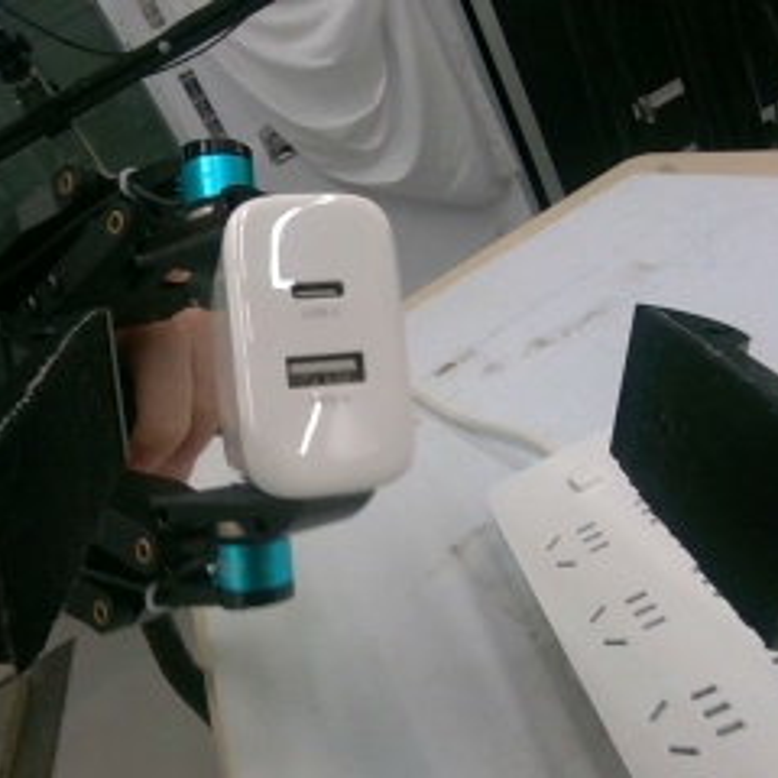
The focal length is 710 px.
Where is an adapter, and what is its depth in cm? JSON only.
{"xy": [312, 361], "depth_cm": 10.9}
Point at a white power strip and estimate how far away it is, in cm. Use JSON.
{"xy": [718, 705], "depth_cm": 20.2}
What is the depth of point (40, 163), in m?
1.299
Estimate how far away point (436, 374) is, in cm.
52.6
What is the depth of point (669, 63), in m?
1.757
